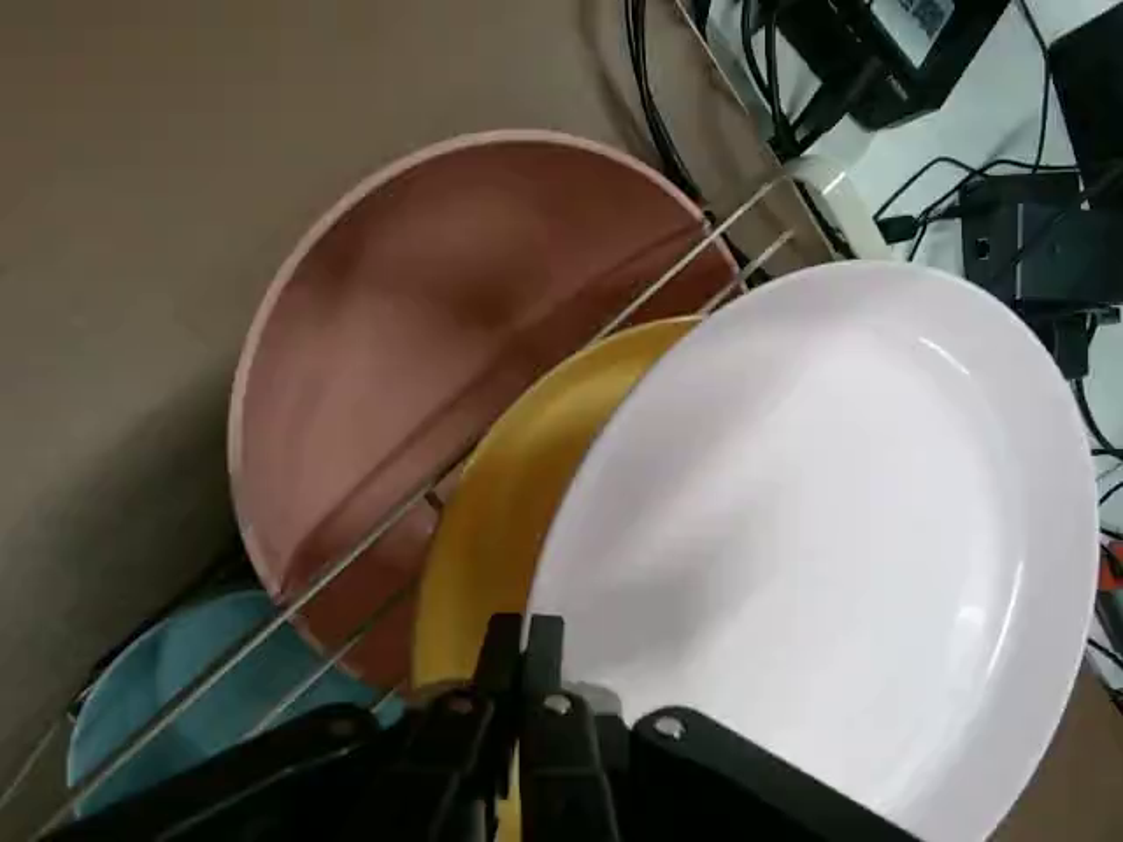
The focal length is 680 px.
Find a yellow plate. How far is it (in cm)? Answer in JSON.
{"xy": [511, 476], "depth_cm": 18.9}
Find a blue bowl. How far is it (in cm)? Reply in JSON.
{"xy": [197, 642], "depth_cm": 26.8}
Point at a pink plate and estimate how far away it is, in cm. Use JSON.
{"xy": [825, 546], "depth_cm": 19.3}
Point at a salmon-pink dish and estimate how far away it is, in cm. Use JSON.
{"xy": [441, 335], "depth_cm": 31.9}
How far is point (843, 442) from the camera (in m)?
0.190
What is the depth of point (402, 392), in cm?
31.6
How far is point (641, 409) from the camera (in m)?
0.159
